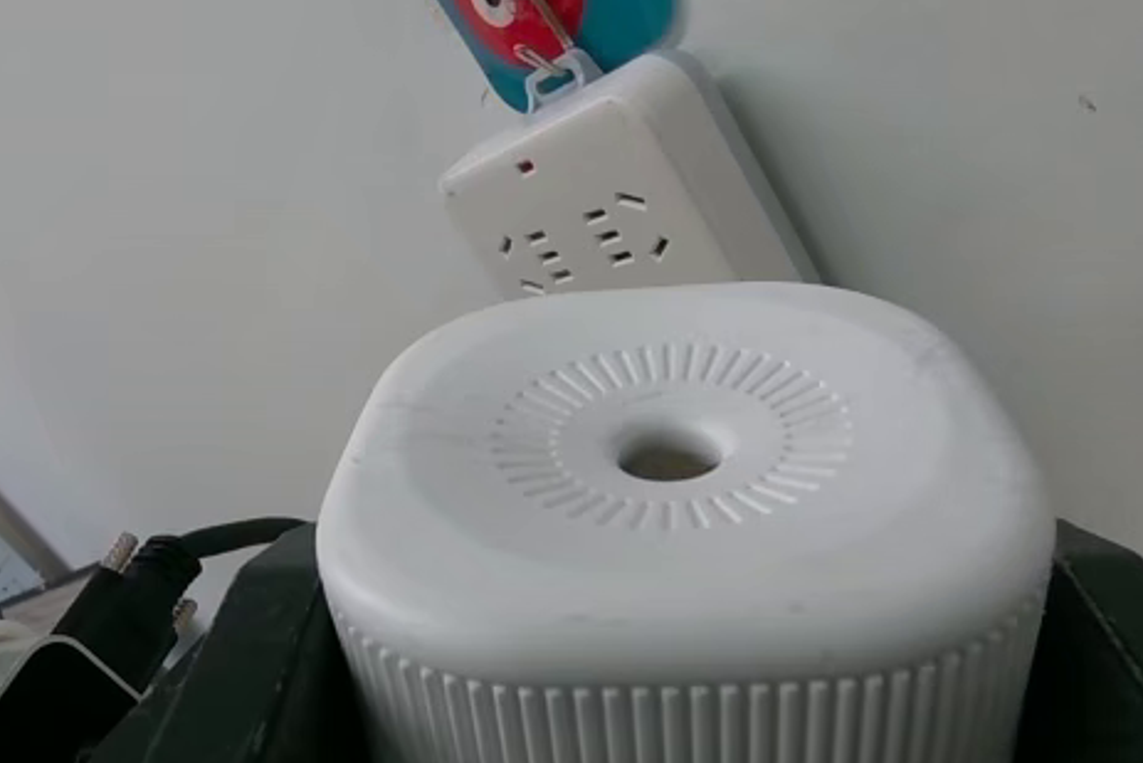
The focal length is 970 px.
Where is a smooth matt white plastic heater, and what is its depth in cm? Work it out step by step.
Location: (685, 564)
Endpoints: (346, 645), (1033, 645)
Size in the image = 1033 - 346 = 687 px
True size: about 4.8 cm
Distance = focal length * true size / size in the image = 970 * 4.8 / 687 = 6.8 cm
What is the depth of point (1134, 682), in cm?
6.4
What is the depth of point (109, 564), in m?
0.167
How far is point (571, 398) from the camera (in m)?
0.086
